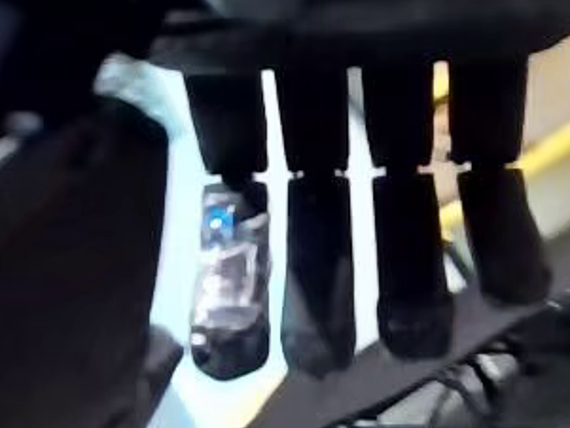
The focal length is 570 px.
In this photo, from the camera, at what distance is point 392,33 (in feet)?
0.257

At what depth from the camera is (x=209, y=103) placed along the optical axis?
11.5cm

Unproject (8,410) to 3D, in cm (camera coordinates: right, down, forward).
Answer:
(-2.8, 2.0, 6.1)

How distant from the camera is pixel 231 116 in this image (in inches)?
4.66

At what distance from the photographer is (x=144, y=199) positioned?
0.070 m

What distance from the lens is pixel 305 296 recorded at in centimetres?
11.5

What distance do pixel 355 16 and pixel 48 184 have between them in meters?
0.035

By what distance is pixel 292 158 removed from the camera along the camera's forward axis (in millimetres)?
121

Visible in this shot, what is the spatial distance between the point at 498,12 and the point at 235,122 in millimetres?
69

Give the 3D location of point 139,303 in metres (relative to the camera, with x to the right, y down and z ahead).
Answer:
(-0.019, 0.011, 0.075)

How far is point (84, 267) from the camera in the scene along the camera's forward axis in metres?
0.064

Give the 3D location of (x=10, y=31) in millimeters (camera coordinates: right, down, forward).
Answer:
(-25, -16, 51)

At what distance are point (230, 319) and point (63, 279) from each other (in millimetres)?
55

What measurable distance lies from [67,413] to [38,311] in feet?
0.054

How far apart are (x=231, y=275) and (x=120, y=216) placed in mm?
50

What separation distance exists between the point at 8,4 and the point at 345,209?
0.084m

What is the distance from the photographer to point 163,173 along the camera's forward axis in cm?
7.3

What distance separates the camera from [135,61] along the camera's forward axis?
69 millimetres
